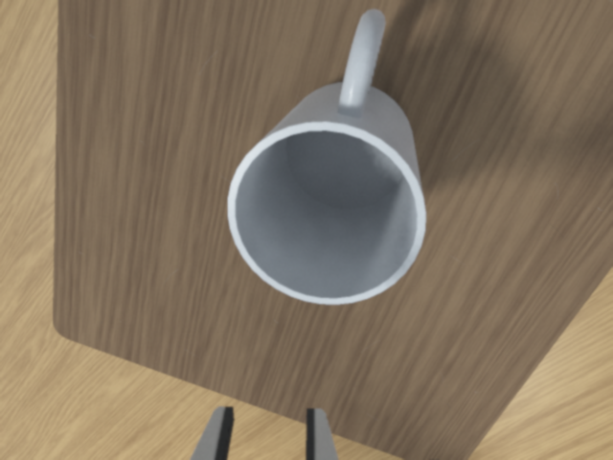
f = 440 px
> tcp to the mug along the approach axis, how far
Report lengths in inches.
About 6.1 in.
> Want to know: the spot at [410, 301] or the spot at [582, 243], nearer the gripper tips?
The spot at [410, 301].
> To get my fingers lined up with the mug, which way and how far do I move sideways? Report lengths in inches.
Right: 1.0 in.
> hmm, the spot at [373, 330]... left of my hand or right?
Right.
